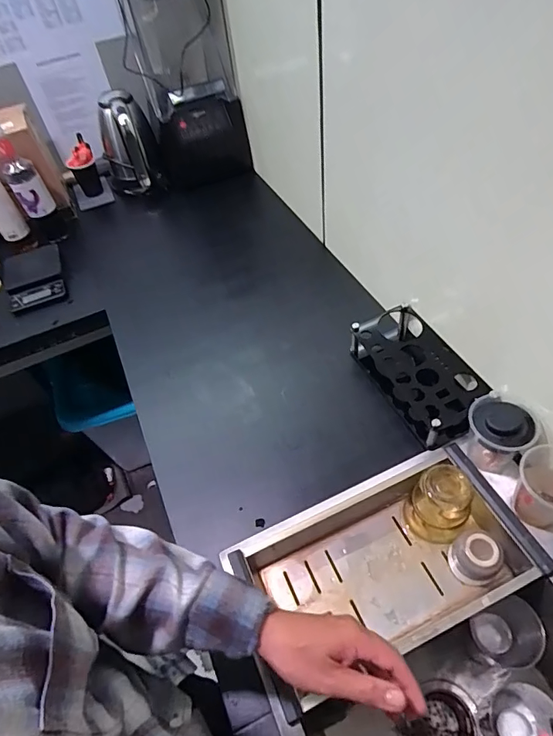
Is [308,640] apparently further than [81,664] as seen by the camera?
Yes

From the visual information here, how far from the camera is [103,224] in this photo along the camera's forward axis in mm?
1252

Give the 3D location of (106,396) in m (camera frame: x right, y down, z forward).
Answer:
(-0.564, 0.093, 1.466)

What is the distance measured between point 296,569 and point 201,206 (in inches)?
40.00

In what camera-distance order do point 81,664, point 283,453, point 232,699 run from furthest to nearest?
1. point 283,453
2. point 232,699
3. point 81,664

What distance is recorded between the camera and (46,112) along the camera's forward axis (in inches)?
49.09

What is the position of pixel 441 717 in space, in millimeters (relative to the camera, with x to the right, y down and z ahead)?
(258, 547, 693)

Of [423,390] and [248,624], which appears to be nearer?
[248,624]

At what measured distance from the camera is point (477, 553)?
0.58 metres

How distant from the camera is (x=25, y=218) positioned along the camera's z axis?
109.4cm

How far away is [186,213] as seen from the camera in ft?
4.12

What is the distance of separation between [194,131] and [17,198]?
51.9cm

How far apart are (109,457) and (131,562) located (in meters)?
1.39

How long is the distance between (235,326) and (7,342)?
50.9 cm

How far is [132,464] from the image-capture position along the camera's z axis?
1.74 metres

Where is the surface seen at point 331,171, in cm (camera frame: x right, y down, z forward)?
(13.7, -48.7, 109.7)

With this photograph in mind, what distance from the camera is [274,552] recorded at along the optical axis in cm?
66.3

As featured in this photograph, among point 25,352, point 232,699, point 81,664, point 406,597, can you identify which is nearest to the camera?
point 81,664

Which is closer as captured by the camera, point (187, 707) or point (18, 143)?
point (187, 707)

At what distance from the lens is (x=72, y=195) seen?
1.32 meters

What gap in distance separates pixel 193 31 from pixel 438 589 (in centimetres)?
126.4

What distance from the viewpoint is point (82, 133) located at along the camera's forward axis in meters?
1.21

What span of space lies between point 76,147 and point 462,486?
1.25 meters
